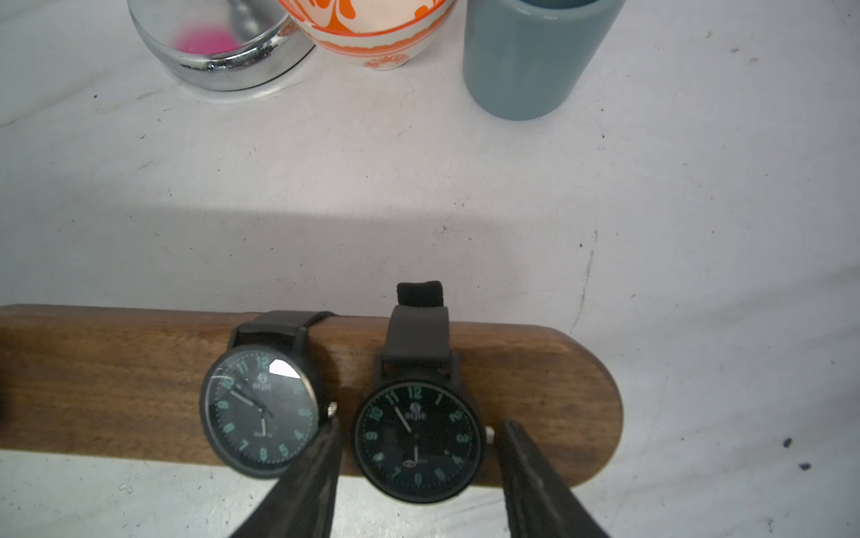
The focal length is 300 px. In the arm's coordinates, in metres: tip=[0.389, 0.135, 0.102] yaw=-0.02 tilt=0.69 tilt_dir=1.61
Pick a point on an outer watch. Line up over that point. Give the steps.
Outer watch: at (419, 440)
Where the gripper would land: (419, 440)
Gap right in the picture ≈ 0.000 m
Gap up in the picture ≈ 0.002 m
Picture right, in the arm's axes = (cos(yaw), sin(yaw)) = (cos(-0.02), sin(-0.02)) = (1.000, -0.020)
Picture up, in the arm's axes = (-sin(yaw), cos(yaw)) = (0.020, 1.000)
Move = gap right · picture right + gap up · picture up = 0.000 · (1.000, -0.020) + 0.002 · (0.020, 1.000) = (0.000, 0.002) m
New position = tip + move = (0.389, 0.135) + (0.000, 0.002) = (0.389, 0.137) m
Distance to move = √(0.000² + 0.002²) = 0.002 m
Lined up before the move (within 0.02 m)? 0.002 < 0.02, so yes
